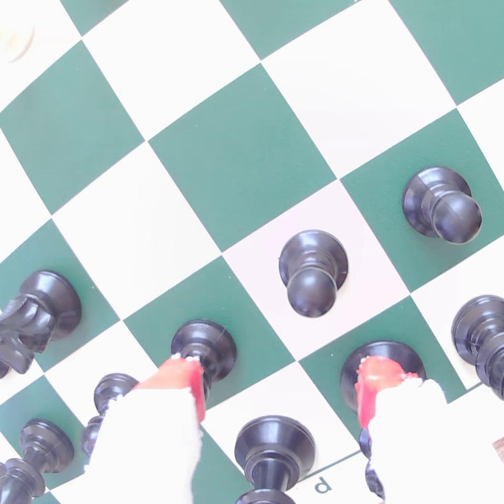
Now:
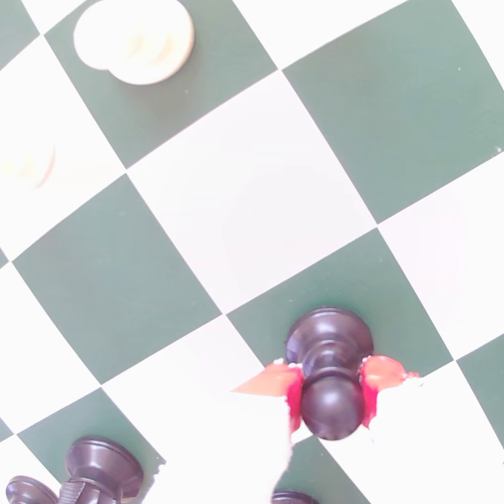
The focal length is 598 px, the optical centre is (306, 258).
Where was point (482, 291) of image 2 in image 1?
[354, 115]
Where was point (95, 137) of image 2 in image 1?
[63, 18]
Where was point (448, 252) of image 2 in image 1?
[320, 81]
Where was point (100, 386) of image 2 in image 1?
[52, 218]
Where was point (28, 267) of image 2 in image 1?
[8, 123]
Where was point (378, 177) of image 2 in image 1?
[260, 26]
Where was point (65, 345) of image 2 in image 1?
[27, 183]
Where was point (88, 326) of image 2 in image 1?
[45, 164]
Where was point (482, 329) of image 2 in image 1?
[359, 149]
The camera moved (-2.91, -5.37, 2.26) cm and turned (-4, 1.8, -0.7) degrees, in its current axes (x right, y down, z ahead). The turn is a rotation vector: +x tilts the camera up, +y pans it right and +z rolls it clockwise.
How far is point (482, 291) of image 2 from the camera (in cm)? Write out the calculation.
Match in image 1: (354, 115)
Lens distortion: too large to triangulate
Depth: about 12.2 cm
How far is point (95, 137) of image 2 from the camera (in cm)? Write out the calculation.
Match in image 1: (63, 18)
Lens distortion: too large to triangulate
Depth: about 11.1 cm
